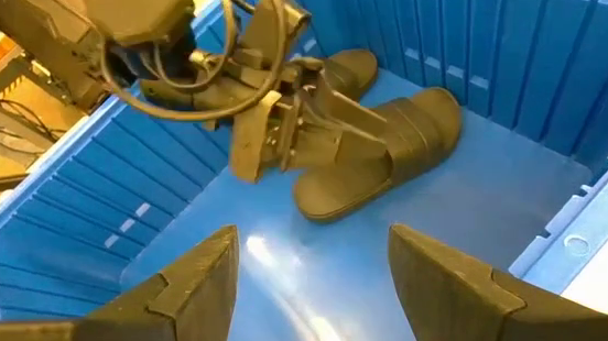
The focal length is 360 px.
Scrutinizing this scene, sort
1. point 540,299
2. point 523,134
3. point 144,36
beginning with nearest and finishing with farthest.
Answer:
1. point 540,299
2. point 144,36
3. point 523,134

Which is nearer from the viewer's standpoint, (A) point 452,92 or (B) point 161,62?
(B) point 161,62

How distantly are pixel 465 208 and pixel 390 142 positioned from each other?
11.2 cm

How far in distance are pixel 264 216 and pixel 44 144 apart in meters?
1.594

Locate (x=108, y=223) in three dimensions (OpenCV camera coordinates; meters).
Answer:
(-0.275, 0.075, 0.488)

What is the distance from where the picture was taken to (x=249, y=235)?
0.500m

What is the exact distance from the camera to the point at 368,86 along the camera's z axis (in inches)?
20.85

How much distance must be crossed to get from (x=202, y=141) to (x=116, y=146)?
0.117 meters

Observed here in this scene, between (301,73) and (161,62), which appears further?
(301,73)

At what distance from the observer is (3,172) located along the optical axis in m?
2.352

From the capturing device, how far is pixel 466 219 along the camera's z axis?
0.401 meters

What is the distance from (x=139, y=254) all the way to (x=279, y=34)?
0.443 metres

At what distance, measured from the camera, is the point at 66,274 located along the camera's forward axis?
0.446 meters

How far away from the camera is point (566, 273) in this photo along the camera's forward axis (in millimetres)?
180

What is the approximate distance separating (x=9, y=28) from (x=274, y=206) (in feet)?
1.266

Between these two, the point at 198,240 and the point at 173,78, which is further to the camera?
the point at 198,240

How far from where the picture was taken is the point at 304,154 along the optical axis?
0.268 metres

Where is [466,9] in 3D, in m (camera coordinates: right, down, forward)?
(0.155, -0.154, 0.350)

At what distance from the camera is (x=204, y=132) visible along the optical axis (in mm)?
509

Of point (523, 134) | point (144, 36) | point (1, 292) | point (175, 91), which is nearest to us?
point (144, 36)

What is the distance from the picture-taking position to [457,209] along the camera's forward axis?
410 millimetres

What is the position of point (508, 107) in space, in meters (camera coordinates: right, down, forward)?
(0.226, -0.070, 0.407)

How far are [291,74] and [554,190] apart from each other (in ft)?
0.987
